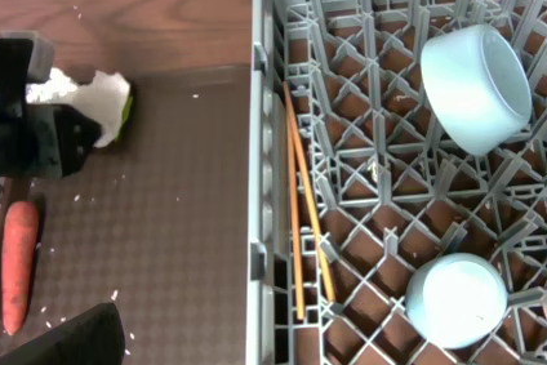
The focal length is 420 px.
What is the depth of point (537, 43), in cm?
45.9
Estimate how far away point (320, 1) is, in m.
0.476
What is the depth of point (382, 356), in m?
0.375
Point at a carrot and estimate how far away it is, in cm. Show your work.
Pixel: (22, 213)
Endpoints: (8, 333), (24, 201)
Size in pixels = sqrt((24 - 8)^2 + (333 - 201)^2) = 133 px
Actual size ≈ 13.4 cm
Distance = focal length * actual size / size in pixels = 420 * 13.4 / 133 = 42.3 cm
